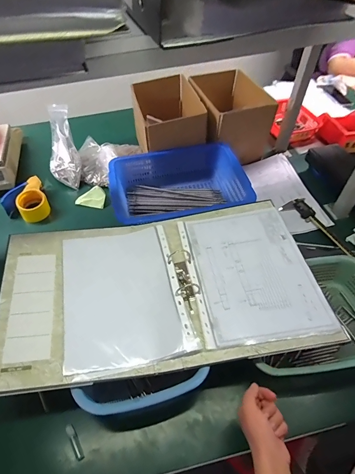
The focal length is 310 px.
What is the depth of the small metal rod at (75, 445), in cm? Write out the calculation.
Edges: (68, 424), (81, 460)
Physical size ≈ 6.7 cm
Apparent size = sqrt((81 - 68)^2 + (460 - 424)^2) = 38 px
Distance from the camera = focal length * physical size / apparent size = 310 * 6.7 / 38 = 54.7 cm
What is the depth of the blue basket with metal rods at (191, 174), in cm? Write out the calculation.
Edges: (110, 196), (246, 174)
Physical size ≈ 39.4 cm
Apparent size = sqrt((246 - 110)^2 + (196 - 174)^2) = 138 px
Distance from the camera = focal length * physical size / apparent size = 310 * 39.4 / 138 = 88.5 cm
